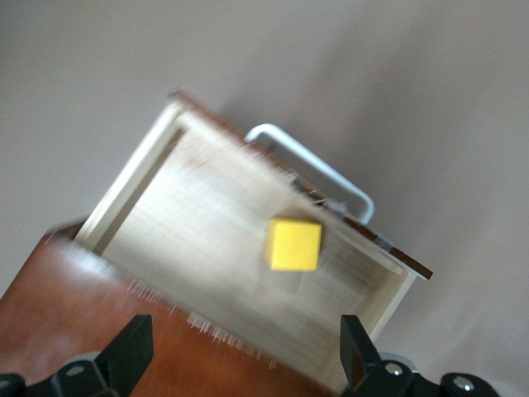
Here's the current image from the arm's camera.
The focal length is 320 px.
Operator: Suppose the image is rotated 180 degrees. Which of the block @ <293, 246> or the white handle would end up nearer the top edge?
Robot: the block
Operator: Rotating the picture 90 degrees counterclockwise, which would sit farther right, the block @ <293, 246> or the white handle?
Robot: the block
